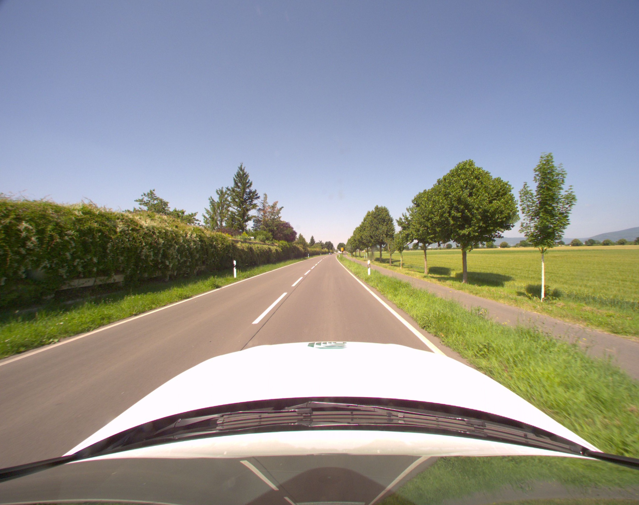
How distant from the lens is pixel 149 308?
22.9ft

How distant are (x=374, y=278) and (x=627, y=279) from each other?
64.5 feet

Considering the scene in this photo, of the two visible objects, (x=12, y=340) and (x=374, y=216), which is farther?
(x=374, y=216)

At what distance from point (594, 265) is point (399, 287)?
116ft

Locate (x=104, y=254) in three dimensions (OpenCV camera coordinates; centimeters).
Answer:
(-729, 11, 792)

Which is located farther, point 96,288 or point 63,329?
point 96,288

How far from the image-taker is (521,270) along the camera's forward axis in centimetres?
2418

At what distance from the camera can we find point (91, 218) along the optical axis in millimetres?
7640

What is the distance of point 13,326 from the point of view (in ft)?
15.3

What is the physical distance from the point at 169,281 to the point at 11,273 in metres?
5.91

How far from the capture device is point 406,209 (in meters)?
24.9

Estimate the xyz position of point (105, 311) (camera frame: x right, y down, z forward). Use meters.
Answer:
(-5.61, 1.53, 6.15)

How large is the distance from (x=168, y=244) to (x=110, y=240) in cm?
291

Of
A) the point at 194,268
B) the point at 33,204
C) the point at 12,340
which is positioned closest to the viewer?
the point at 12,340

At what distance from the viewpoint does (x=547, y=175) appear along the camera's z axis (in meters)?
10.3

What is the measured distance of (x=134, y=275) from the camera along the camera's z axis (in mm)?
9357

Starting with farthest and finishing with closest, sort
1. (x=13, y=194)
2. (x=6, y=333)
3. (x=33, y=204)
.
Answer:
(x=33, y=204)
(x=13, y=194)
(x=6, y=333)

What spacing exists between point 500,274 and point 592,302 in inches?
379

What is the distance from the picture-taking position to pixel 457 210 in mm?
15013

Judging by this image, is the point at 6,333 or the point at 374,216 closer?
the point at 6,333

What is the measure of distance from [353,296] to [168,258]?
28.5 feet

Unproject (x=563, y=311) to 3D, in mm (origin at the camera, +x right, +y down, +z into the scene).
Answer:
(8210, 2032, 8196)

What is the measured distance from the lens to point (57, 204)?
6913 mm
